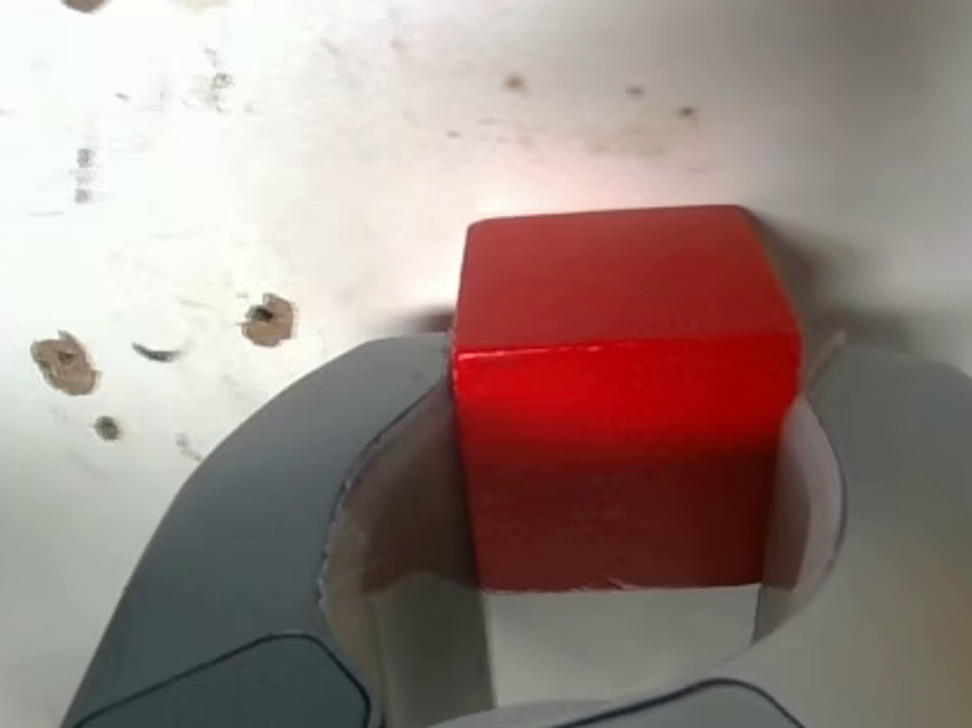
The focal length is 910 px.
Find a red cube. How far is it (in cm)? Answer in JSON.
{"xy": [622, 394], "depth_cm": 10.2}
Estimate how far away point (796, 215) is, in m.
0.133
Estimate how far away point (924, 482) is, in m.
0.081
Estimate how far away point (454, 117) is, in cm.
12.9
